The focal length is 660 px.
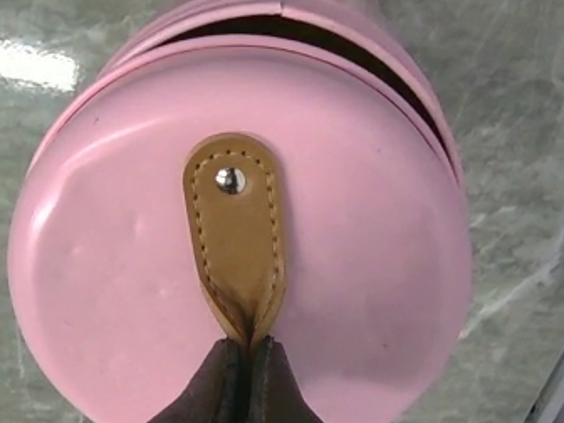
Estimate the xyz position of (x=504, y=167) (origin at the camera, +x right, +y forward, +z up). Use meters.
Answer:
(0.108, 0.327, 0.021)

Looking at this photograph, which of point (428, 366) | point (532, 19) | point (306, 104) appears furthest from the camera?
point (532, 19)

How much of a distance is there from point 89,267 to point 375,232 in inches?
2.40

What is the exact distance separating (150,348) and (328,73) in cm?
7.2

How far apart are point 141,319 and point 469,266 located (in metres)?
0.073

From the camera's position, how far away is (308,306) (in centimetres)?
14.1

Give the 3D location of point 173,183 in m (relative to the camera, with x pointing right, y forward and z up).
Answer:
(-0.022, 0.133, 0.005)

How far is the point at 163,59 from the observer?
136 mm

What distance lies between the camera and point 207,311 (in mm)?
144

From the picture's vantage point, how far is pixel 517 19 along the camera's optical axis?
296 mm

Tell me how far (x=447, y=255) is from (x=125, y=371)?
0.078 m

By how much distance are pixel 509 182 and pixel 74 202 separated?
250 mm

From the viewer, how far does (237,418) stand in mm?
104

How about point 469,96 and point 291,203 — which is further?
point 469,96

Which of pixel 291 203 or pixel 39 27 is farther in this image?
pixel 39 27

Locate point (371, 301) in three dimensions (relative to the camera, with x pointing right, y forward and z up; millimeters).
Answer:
(19, 141, -19)

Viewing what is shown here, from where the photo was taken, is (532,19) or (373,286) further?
(532,19)

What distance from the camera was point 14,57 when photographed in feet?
0.998

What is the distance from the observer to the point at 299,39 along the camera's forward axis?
0.503 ft

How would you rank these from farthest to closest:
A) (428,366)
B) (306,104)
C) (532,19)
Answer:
1. (532,19)
2. (428,366)
3. (306,104)

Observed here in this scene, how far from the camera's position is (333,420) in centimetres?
15.9

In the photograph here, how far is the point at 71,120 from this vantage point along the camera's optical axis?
13.7cm

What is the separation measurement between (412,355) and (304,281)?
1.26 inches
